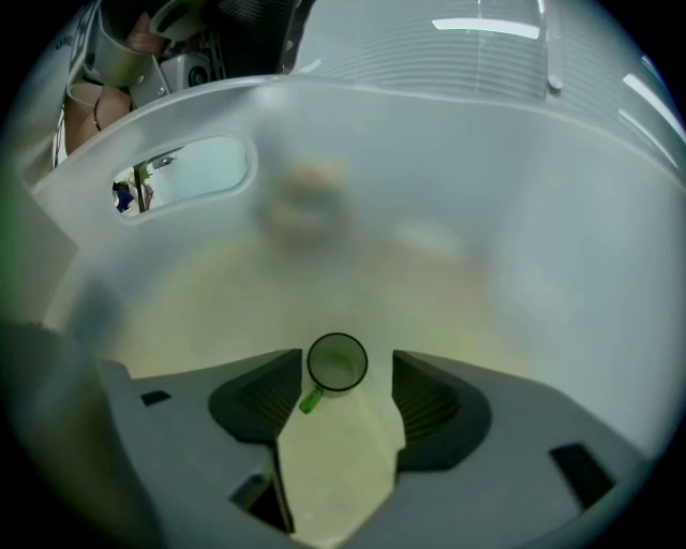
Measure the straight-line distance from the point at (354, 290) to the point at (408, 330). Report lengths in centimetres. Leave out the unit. 11.5
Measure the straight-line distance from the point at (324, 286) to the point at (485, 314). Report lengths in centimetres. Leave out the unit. 33.7
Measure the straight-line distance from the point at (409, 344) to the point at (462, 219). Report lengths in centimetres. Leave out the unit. 26.4
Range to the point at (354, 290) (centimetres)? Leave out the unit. 25.8
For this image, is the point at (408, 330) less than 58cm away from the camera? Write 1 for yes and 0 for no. 1
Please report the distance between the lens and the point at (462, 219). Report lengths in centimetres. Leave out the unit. 27.7
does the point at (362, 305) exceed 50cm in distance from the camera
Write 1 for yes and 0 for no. 0
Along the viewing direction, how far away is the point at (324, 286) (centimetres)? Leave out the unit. 25.5
